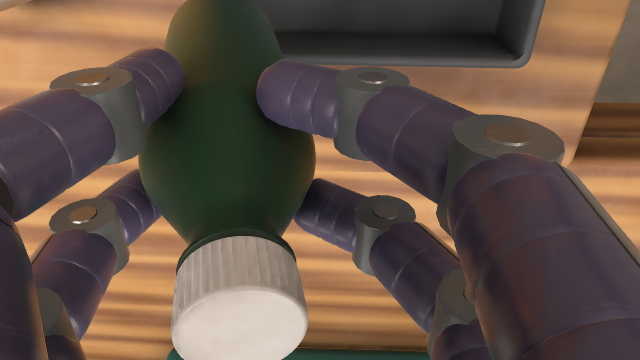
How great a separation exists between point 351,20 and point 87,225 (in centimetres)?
25.7

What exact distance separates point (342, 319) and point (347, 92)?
452mm

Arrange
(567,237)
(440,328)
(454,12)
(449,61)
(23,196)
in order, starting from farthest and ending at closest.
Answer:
(454,12), (449,61), (440,328), (23,196), (567,237)

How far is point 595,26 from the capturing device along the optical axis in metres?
0.34

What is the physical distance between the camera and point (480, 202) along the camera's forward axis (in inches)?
2.92

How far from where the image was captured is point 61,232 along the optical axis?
0.13 metres

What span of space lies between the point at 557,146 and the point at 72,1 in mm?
367

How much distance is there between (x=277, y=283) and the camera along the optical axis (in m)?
0.10

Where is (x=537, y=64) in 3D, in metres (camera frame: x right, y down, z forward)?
(0.172, -0.092, 0.357)

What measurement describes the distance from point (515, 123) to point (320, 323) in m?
0.47

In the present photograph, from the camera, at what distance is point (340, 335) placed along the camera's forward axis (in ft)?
1.77

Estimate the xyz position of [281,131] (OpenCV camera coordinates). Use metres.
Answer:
(-0.012, -0.015, 0.137)

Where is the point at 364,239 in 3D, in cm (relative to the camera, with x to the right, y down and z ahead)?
(1.4, 1.8, 13.9)

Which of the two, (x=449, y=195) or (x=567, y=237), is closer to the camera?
(x=567, y=237)

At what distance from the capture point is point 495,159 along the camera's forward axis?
8.0 cm

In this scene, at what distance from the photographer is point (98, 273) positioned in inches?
4.95

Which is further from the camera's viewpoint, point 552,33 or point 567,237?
point 552,33

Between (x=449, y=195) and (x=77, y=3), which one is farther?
(x=77, y=3)

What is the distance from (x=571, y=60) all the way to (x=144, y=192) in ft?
1.12

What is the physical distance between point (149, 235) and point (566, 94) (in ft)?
1.34

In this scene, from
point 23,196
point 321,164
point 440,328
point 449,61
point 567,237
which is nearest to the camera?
point 567,237

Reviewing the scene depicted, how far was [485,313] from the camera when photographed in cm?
6.3

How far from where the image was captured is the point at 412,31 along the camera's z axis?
33.7 centimetres
